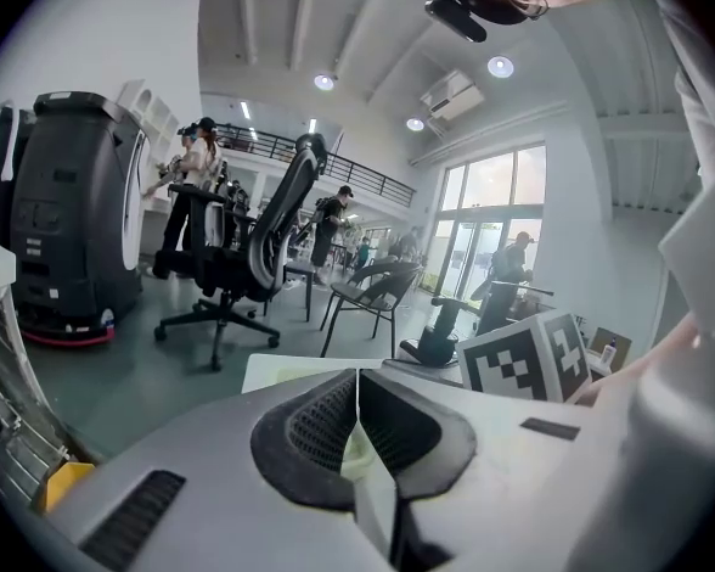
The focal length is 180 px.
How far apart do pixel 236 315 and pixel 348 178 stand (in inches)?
223.73

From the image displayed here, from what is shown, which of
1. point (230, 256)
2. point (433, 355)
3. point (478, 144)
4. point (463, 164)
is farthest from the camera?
point (463, 164)

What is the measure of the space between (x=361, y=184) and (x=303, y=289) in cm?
465.9

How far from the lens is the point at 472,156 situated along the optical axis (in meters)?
4.019

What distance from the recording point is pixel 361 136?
191.46 inches

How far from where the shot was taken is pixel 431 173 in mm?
5395

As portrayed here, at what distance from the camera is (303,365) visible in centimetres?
20.9

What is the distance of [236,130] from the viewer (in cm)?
391.3

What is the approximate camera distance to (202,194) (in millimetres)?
493

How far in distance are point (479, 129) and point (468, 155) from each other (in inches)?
32.61

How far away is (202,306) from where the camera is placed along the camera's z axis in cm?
98.4

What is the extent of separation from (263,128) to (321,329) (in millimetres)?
6424

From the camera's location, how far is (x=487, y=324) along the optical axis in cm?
27.5

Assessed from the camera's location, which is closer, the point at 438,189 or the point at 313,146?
the point at 313,146

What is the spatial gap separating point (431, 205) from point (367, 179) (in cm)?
222.8

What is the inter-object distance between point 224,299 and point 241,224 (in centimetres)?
50.1

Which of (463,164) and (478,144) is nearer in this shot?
(478,144)

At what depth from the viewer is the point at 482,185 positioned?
4027mm

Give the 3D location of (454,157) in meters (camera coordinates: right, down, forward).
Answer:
(2.950, -3.875, 4.476)

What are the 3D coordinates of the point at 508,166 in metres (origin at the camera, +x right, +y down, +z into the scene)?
(3.799, -2.957, 3.282)

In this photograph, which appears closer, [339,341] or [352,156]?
[339,341]

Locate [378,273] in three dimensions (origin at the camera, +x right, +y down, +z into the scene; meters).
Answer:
(0.154, -0.092, 1.318)

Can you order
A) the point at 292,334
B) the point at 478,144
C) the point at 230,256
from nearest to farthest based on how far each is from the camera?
the point at 230,256 → the point at 292,334 → the point at 478,144
